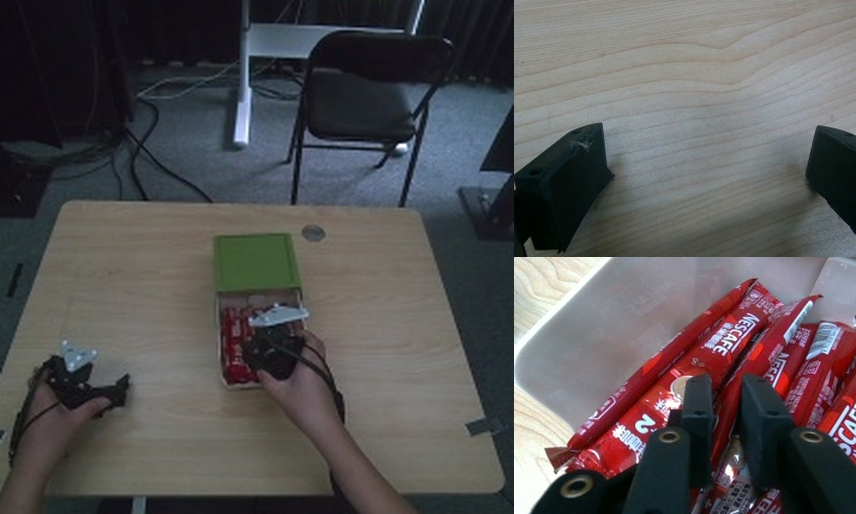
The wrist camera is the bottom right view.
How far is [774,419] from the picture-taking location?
0.070 meters

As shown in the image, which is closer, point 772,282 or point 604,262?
point 604,262

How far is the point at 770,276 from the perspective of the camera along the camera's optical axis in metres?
0.152

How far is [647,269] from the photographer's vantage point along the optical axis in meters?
0.096

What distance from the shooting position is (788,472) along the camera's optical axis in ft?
0.224

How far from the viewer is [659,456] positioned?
0.199 ft

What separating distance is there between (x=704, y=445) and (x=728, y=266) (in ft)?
0.372

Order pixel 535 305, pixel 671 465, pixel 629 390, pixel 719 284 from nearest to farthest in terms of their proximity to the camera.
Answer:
pixel 671 465
pixel 629 390
pixel 719 284
pixel 535 305

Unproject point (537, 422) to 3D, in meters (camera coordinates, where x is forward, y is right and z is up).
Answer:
(0.186, -0.102, -0.025)

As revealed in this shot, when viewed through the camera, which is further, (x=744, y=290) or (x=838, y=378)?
(x=744, y=290)

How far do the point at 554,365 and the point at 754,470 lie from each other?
68mm

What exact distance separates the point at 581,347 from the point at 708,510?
70 millimetres

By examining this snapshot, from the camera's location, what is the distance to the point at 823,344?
0.419 feet

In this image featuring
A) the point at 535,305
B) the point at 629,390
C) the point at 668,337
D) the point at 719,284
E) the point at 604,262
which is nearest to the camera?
the point at 604,262

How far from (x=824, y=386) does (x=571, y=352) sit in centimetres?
10.1

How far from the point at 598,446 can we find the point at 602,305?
0.156 ft

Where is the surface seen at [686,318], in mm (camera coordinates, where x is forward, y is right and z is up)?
(135, 1, 34)

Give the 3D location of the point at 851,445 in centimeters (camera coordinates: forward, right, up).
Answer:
(8.2, 5.4, -1.9)

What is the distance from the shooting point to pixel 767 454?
73 mm

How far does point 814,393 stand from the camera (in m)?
0.109

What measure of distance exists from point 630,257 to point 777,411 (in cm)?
6.8

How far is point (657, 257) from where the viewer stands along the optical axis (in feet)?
0.318

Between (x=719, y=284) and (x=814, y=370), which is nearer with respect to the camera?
(x=814, y=370)
